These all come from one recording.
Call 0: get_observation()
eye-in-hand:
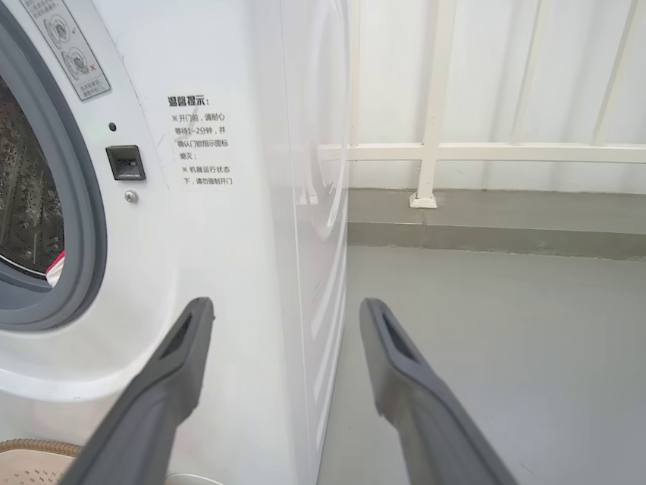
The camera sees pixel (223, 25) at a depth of 17.2 cm.
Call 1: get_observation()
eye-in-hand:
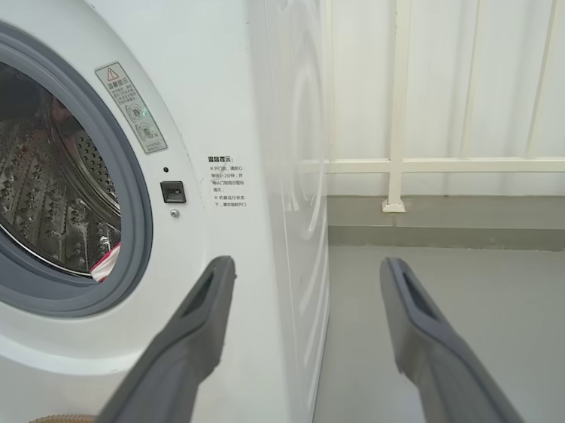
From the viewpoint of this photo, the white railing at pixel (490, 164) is 116.8 cm away.
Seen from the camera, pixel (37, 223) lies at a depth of 69.9 cm.
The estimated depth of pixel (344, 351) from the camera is 78.1 cm.
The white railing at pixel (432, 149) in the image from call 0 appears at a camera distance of 110.6 cm.
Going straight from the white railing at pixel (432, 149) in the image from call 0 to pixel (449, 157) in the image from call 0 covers 5.3 cm.
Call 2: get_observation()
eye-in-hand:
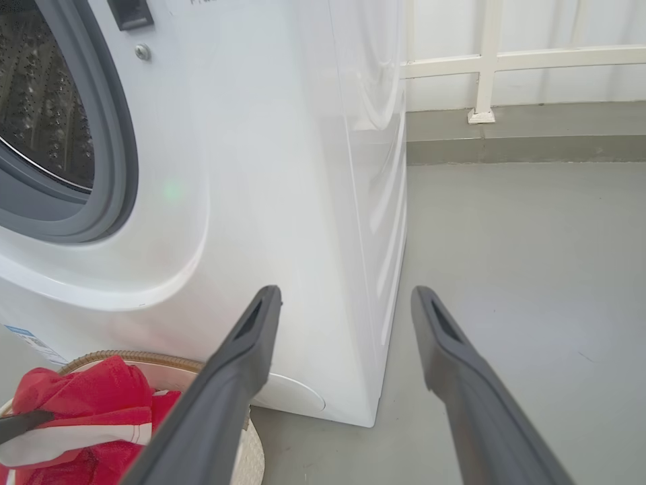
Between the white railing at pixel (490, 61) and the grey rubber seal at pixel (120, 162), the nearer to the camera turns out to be the grey rubber seal.
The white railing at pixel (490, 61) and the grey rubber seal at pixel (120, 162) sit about 100.1 cm from each other.
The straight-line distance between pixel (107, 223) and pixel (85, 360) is 24.7 cm.
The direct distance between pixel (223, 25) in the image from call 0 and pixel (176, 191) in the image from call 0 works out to 8.9 cm.
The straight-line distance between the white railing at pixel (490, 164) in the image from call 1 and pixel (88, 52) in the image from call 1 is 118.3 cm.
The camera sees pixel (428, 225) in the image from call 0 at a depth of 107.1 cm.
